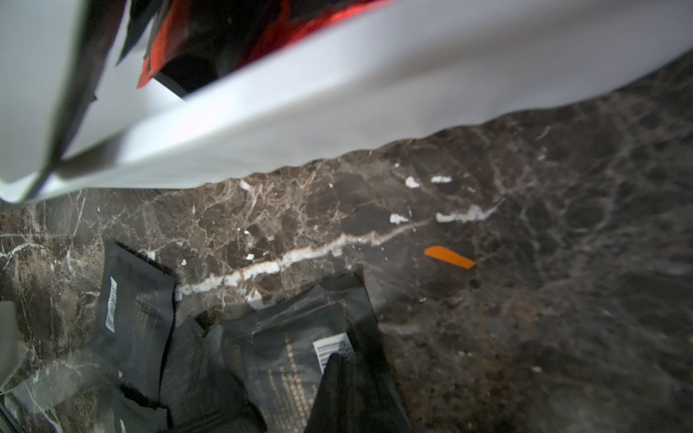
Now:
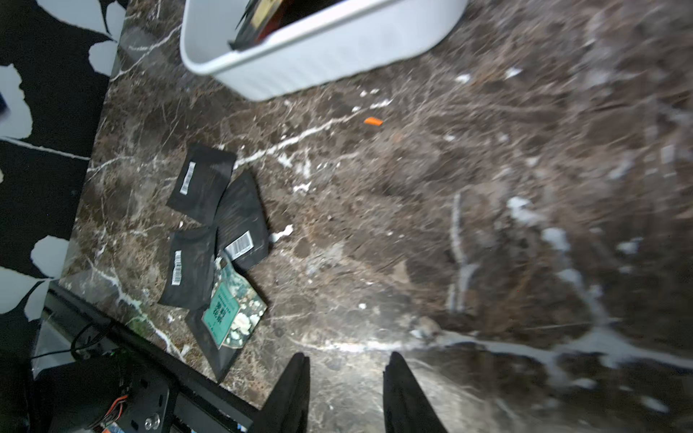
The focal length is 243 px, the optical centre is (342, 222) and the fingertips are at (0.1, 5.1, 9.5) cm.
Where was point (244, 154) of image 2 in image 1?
[189, 277]
